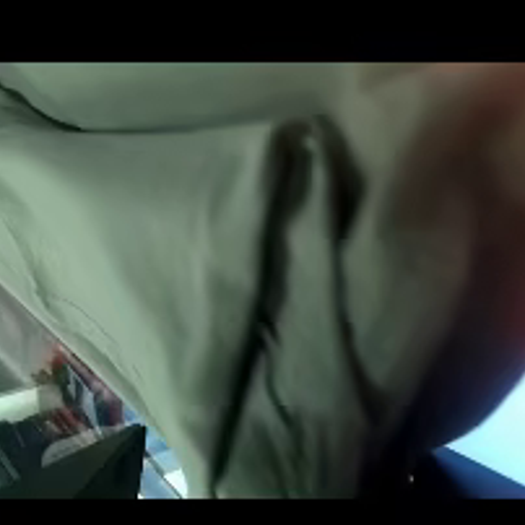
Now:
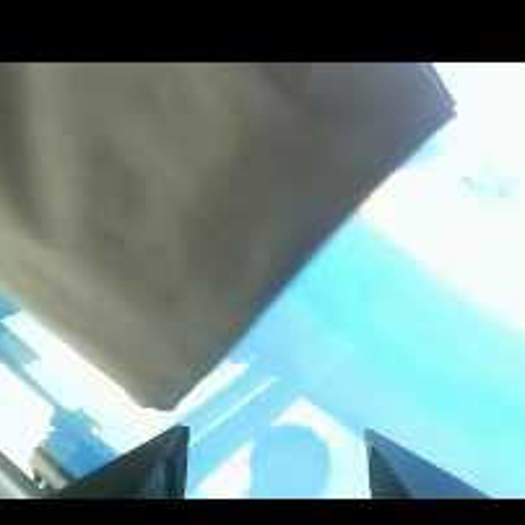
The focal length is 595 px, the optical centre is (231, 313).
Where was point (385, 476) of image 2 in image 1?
on the gripper
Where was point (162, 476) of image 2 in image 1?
on the gripper
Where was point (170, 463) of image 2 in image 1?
on the gripper
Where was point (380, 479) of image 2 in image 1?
on the gripper
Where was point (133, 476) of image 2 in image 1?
on the gripper
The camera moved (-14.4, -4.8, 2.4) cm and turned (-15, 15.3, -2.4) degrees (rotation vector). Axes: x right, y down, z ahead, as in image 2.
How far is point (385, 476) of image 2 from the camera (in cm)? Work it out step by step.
In image 1: it moves with the camera, so can't triangulate
Depth by eye ≈ 13.9 cm
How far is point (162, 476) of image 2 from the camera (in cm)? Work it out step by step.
In image 1: it moves with the camera, so can't triangulate
Depth by eye ≈ 13.7 cm
